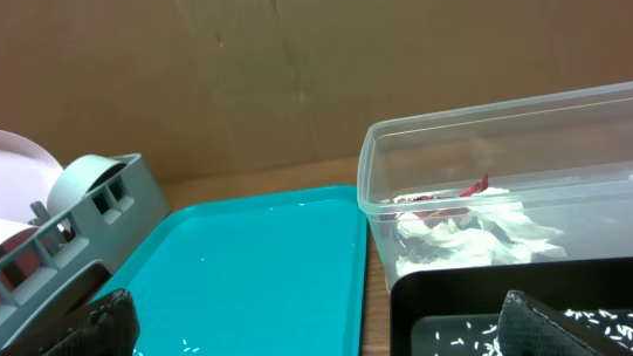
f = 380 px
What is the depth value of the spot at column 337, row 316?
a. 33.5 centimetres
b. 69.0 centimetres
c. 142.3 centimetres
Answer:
a. 33.5 centimetres
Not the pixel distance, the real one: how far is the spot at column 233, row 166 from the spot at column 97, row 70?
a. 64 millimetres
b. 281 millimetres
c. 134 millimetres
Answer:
b. 281 millimetres
